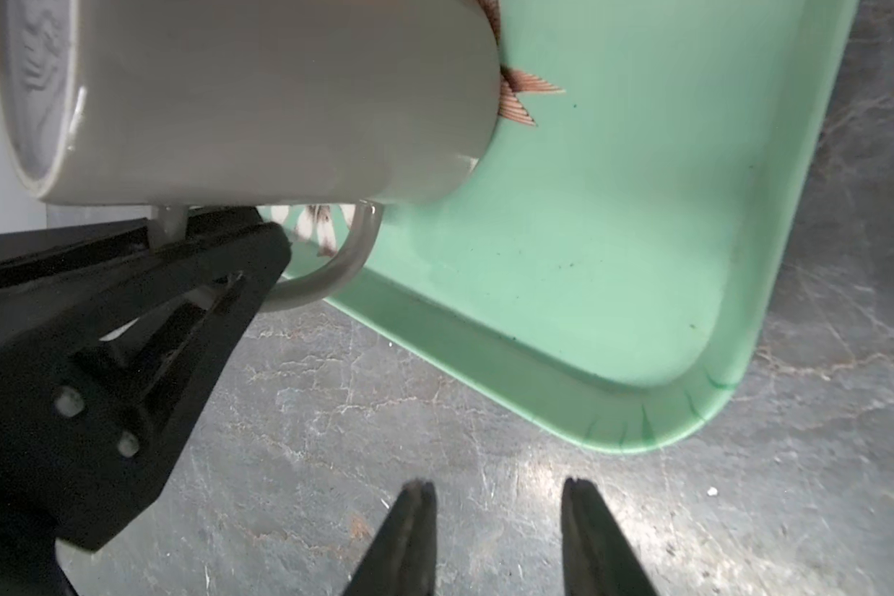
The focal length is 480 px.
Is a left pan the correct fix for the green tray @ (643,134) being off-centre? no
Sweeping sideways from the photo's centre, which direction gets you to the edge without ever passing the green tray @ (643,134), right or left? left
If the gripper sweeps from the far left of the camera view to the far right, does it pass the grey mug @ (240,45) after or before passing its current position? before
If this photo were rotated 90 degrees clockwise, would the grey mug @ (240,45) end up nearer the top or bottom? top
